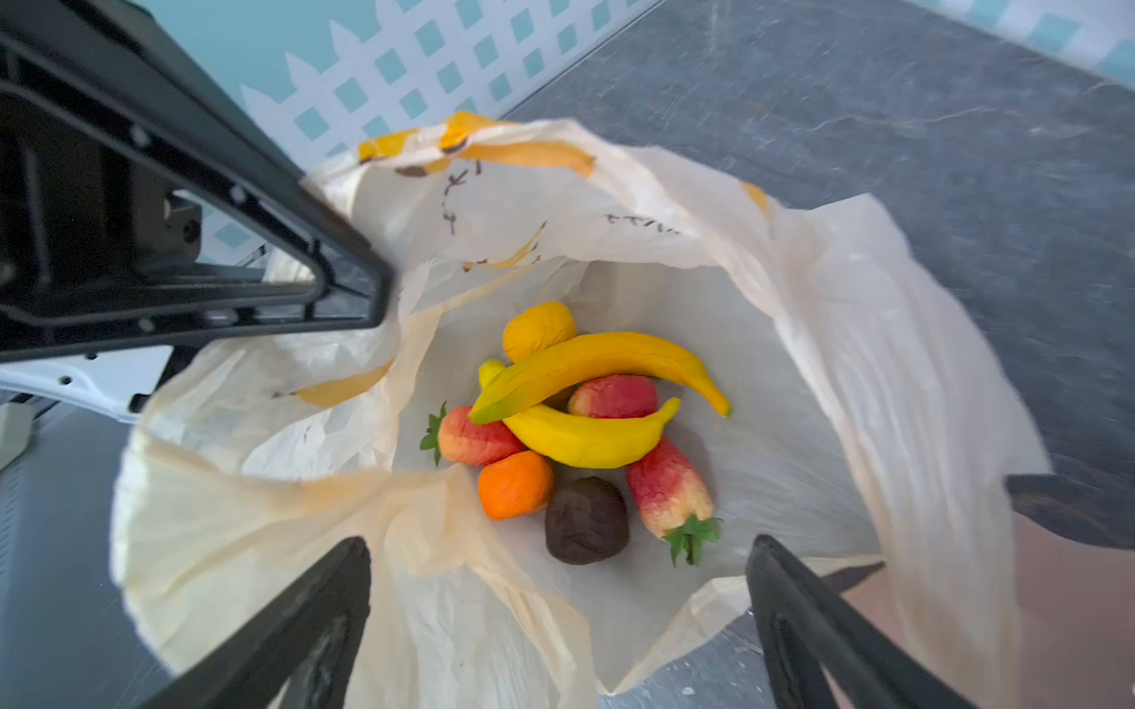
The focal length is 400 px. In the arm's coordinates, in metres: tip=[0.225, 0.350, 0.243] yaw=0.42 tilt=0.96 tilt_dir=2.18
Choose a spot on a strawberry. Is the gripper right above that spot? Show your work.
Strawberry: at (668, 485)
Going straight down, the gripper lands at: (636, 557)
Error right in the picture ≈ 0.028 m
Error up in the picture ≈ 0.040 m
Picture right, in the arm's axes = (cos(yaw), sin(yaw)) = (cos(0.42), sin(0.42)) = (0.913, 0.408)
Picture up, in the arm's axes = (-sin(yaw), cos(yaw)) = (-0.408, 0.913)
Move = error right × picture right + error up × picture up = 0.028 × (0.913, 0.408) + 0.040 × (-0.408, 0.913) = (0.009, 0.048) m
Goal = tip + move = (0.225, 0.350) + (0.009, 0.048) = (0.234, 0.398) m
Length of the move = √(0.009² + 0.048²) = 0.049 m
Lined up (within 0.02 m)? 0.049 ≥ 0.02, so no
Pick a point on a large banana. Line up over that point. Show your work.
Large banana: at (581, 441)
Going straight down, the gripper lands at: (636, 557)
Error right in the picture ≈ -0.028 m
Error up in the picture ≈ 0.068 m
Picture right, in the arm's axes = (cos(yaw), sin(yaw)) = (cos(0.42), sin(0.42)) = (0.913, 0.408)
Picture up, in the arm's axes = (-sin(yaw), cos(yaw)) = (-0.408, 0.913)
Move = error right × picture right + error up × picture up = -0.028 × (0.913, 0.408) + 0.068 × (-0.408, 0.913) = (-0.053, 0.051) m
Goal = tip + move = (0.225, 0.350) + (-0.053, 0.051) = (0.172, 0.401) m
Length of the move = √((-0.053)² + 0.051²) = 0.074 m
Already lined up (within 0.02 m)? 0.074 ≥ 0.02, so no
